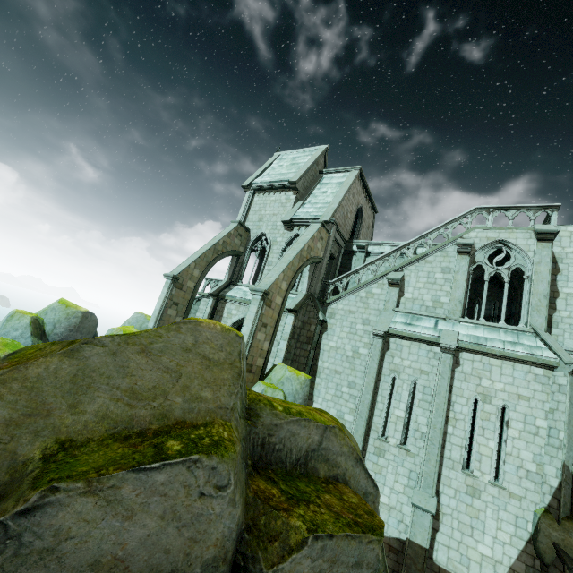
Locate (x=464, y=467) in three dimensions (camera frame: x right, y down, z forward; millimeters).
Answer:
(7313, 7460, 11789)

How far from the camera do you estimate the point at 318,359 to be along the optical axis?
17375mm

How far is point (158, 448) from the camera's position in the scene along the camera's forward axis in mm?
4137

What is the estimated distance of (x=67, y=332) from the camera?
44.1ft

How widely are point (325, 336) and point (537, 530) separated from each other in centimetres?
1137

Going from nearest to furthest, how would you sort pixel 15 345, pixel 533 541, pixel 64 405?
pixel 64 405 → pixel 533 541 → pixel 15 345

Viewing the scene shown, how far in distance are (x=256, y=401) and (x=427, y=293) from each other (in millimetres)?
12729

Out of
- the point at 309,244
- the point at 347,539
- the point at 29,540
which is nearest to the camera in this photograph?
the point at 29,540

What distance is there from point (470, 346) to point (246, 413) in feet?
37.4

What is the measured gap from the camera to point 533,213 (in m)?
14.6

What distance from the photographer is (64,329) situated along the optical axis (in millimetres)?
13359

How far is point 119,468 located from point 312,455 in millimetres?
4273

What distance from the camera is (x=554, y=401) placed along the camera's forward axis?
11.1 metres

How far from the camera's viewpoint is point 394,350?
14.6 meters

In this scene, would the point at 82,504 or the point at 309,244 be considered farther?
the point at 309,244

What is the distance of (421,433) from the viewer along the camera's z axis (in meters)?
12.9

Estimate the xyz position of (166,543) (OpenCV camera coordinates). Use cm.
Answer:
(-149, 318, 356)

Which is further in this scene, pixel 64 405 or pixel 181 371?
pixel 181 371

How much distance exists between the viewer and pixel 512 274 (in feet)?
53.8

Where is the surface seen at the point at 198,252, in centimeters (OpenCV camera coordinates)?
(-600, -228, 1948)

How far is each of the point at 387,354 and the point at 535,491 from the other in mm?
7075

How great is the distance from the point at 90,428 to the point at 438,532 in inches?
540

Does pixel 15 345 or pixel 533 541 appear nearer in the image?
pixel 533 541
